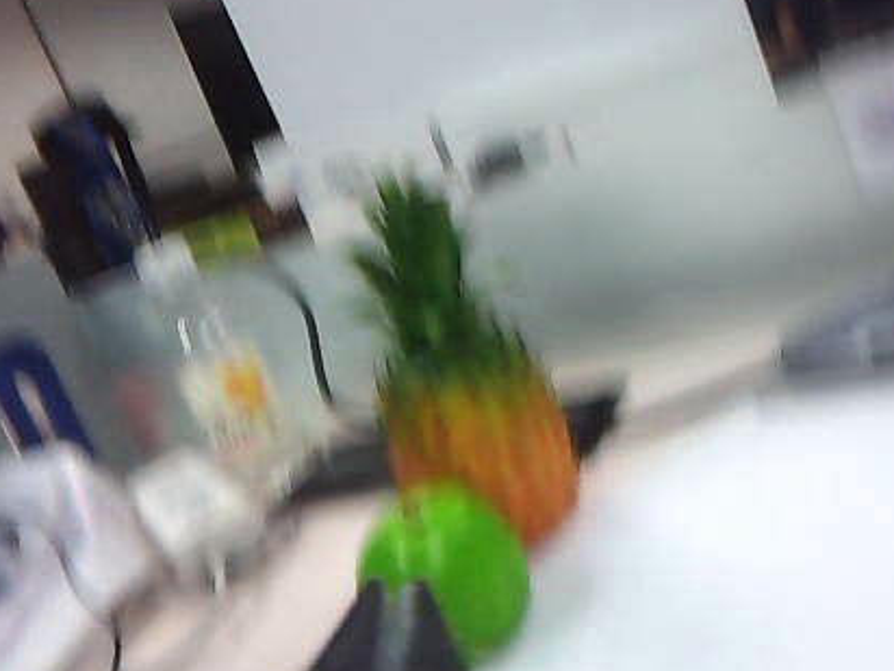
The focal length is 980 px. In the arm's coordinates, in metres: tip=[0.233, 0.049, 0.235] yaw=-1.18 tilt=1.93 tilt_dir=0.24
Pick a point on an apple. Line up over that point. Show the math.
Apple: at (456, 561)
Going straight down, the gripper lands: below the image
Gap right in the image ≈ -0.073 m
Gap up in the image ≈ 0.318 m
Image right, in the arm's axes = (cos(yaw), sin(yaw)) = (cos(-1.18), sin(-1.18)) = (0.381, -0.925)
Image up, in the arm's axes = (-sin(yaw), cos(yaw)) = (0.925, 0.381)
Move = gap right × image right + gap up × image up = -0.073 × (0.381, -0.925) + 0.318 × (0.925, 0.381) = (0.266, 0.189) m
Target = tip + move = (0.233, 0.049) + (0.266, 0.189) = (0.499, 0.238) m
Length of the move = √(0.266² + 0.189²) = 0.326 m
Already lined up (within 0.02 m)? 0.326 ≥ 0.02, so no
